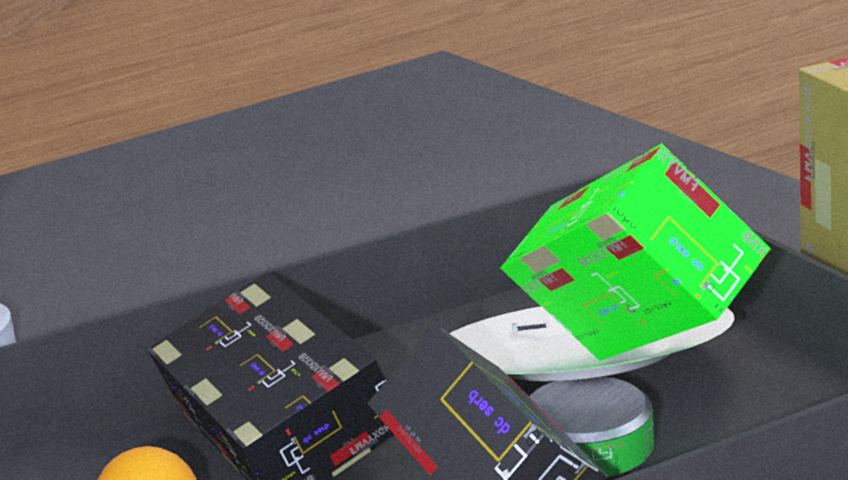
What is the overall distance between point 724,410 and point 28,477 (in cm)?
46.6

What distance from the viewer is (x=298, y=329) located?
1.22m

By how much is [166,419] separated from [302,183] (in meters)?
0.45

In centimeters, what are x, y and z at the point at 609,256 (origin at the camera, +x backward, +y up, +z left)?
(-111.3, -1.0, -11.2)

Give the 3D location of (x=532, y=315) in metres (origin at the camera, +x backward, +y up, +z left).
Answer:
(-1.356, -0.055, -0.080)

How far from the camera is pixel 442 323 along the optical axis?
1.39 m

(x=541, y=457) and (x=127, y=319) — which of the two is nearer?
(x=541, y=457)

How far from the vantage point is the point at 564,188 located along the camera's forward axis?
1.43 meters

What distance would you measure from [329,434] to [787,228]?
0.51m

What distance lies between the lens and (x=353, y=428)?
1.17 m

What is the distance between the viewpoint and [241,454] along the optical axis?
1152mm

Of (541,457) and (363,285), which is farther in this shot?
(363,285)

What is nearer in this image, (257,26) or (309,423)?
(309,423)

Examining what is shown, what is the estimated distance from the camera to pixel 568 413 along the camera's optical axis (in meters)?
1.17

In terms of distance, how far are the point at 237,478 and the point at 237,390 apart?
63 millimetres

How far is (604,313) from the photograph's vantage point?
1175 mm

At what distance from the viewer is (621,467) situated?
1.16 meters
